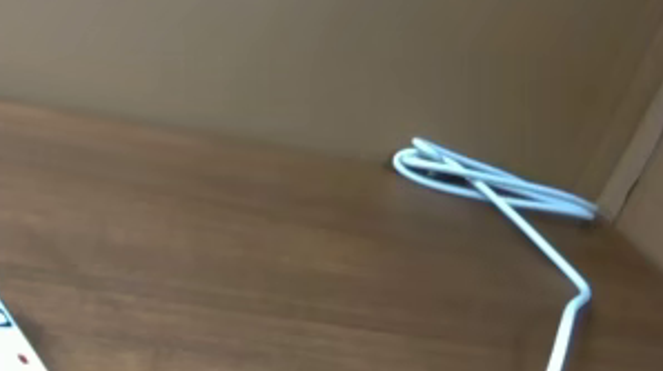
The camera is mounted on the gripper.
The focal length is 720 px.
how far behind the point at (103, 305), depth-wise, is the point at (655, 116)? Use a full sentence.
The distance from the camera to the point at (655, 116) exceeds that to the point at (103, 305) by 14.6 in.
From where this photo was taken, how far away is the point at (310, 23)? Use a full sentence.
In this image, the depth of the point at (310, 23) is roughly 24.9 in.
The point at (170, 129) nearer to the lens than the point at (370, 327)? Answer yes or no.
no
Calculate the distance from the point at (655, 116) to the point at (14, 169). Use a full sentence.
A straight line from the point at (655, 116) to the point at (14, 169) would be 24.6 in long.
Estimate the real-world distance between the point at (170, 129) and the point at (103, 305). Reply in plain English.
Straight-line distance, the point at (170, 129) to the point at (103, 305): 10.3 in.
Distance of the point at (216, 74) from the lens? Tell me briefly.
The point at (216, 74) is at a depth of 24.9 in.
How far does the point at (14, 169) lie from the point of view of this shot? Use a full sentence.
The distance from the camera to the point at (14, 169) is 19.3 in.
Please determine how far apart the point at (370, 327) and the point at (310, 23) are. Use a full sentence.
The point at (310, 23) lies at a distance from the point at (370, 327) of about 11.6 in.
